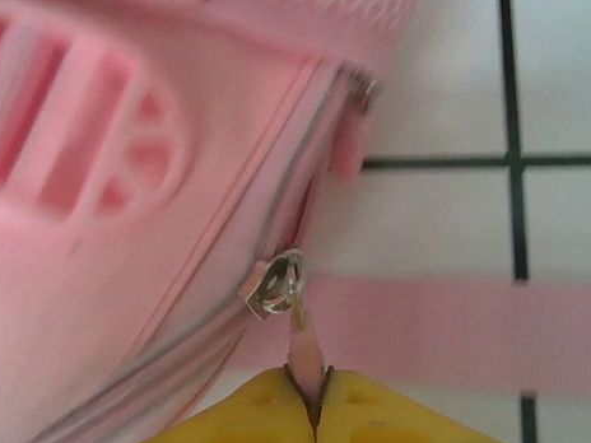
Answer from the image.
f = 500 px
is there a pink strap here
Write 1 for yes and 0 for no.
1
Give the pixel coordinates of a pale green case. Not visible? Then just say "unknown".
unknown
